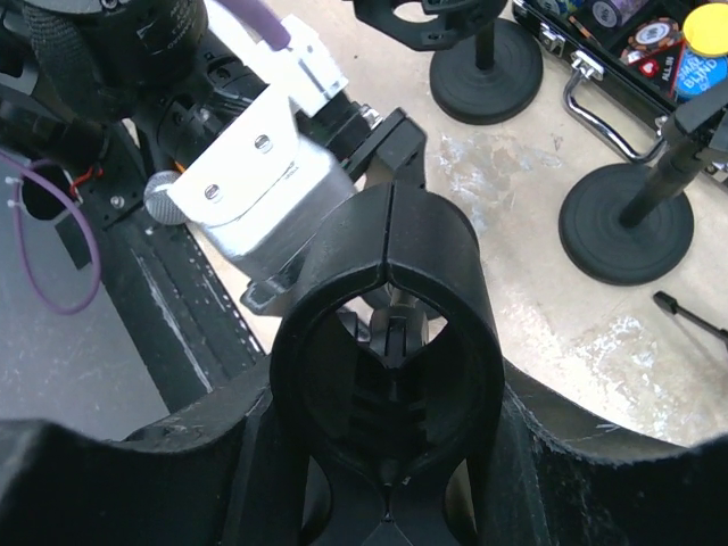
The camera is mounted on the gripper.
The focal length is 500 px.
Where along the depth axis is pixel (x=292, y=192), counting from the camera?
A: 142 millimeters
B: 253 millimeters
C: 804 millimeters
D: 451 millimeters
A
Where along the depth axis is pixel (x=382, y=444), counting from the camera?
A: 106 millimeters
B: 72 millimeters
A
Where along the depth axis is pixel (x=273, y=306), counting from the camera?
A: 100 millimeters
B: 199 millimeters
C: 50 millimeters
B
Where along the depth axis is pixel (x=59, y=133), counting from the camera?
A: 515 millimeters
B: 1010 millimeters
A
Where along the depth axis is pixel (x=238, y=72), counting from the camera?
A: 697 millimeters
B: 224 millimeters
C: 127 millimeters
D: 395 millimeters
B
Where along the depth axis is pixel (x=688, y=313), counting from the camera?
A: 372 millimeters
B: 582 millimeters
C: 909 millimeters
A
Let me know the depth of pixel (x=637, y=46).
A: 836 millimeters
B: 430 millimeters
B
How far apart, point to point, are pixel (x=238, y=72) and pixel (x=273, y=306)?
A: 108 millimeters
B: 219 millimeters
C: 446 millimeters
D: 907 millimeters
A
